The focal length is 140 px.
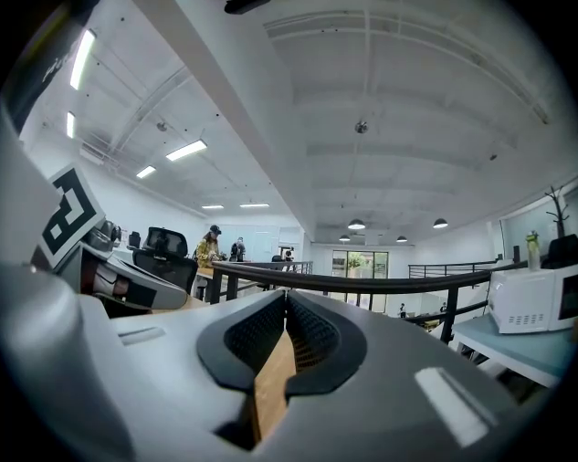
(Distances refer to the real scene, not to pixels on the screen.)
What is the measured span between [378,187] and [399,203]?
5.128ft

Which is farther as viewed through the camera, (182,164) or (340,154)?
(182,164)

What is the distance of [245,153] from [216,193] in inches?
130.09

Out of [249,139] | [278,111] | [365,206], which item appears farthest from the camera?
[365,206]

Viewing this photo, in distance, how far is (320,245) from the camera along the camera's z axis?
6.63 m

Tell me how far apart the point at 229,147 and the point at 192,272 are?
11.652ft

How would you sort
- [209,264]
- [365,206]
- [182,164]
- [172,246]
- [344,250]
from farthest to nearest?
[344,250]
[365,206]
[182,164]
[209,264]
[172,246]

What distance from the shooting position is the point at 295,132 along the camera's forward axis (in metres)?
2.33

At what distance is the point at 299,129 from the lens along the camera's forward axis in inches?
100.07

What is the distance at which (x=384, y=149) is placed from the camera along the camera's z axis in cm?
267.9

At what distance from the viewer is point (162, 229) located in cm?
77.1

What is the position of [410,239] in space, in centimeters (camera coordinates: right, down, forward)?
(589.5, 46.1, 542.9)

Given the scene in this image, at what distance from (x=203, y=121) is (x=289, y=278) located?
364.7 centimetres

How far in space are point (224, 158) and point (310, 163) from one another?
8.569 ft

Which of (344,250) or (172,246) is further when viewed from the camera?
(344,250)

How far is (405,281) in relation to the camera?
58.8 cm

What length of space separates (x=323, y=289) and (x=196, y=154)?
475.8cm

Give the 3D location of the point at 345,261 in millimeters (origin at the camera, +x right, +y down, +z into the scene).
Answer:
(2670, 1455, 6181)

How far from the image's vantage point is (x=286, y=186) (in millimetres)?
2174

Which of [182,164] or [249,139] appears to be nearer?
[249,139]

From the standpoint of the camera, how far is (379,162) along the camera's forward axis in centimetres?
316.9

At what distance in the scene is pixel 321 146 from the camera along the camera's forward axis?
3.01 meters

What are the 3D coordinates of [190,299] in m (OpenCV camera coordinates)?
(-0.647, 0.452, 0.746)
